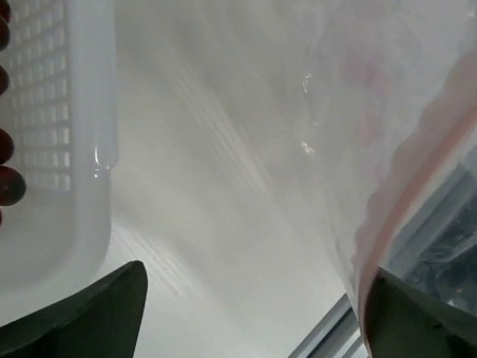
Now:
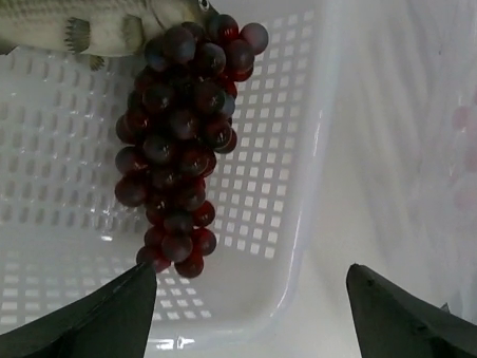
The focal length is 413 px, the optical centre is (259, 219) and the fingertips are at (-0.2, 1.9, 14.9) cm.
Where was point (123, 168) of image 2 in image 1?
out of view
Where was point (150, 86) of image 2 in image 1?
out of view
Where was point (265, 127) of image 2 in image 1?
[37, 1]
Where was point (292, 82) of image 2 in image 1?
out of view
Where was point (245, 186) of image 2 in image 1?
[36, 96]
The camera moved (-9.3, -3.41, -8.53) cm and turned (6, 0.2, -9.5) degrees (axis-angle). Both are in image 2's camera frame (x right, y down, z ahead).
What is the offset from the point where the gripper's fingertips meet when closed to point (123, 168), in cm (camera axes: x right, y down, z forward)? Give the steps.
Match in image 1: out of view, so can't triangulate
Depth ~ 26.2 cm
Right of the camera = (x - centre x) * depth / focal length = (123 - 259) * 26.2 / 413 = -8.6 cm
Down from the camera = (y - centre y) * depth / focal length = (168 - 219) * 26.2 / 413 = -3.2 cm
From the fingertips = (right, down, depth) - fingertips = (-8.6, -3.2, 26.2) - (-0.2, 1.9, 14.9) = (-8.4, -5.1, 11.3) cm
Between the fingers? no
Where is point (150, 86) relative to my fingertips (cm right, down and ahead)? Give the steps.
Match in image 1: out of view, so can't triangulate
Depth ~ 24.9 cm
Right of the camera = (x - centre x) * depth / focal length = (150 - 259) * 24.9 / 413 = -6.6 cm
Down from the camera = (y - centre y) * depth / focal length = (86 - 219) * 24.9 / 413 = -8.0 cm
From the fingertips = (right, down, depth) - fingertips = (-6.6, -8.0, 24.9) - (-0.2, 1.9, 14.9) = (-6.4, -9.9, 10.0) cm
Between the fingers? no
